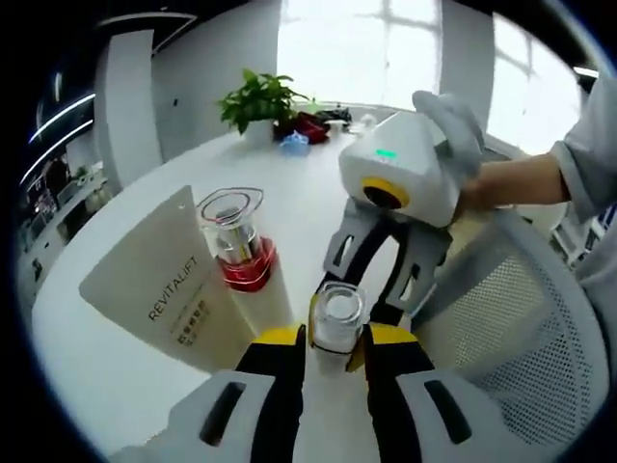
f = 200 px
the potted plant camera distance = 63.5 cm
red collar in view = yes
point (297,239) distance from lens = 32.8 cm
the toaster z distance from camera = no toaster in this image
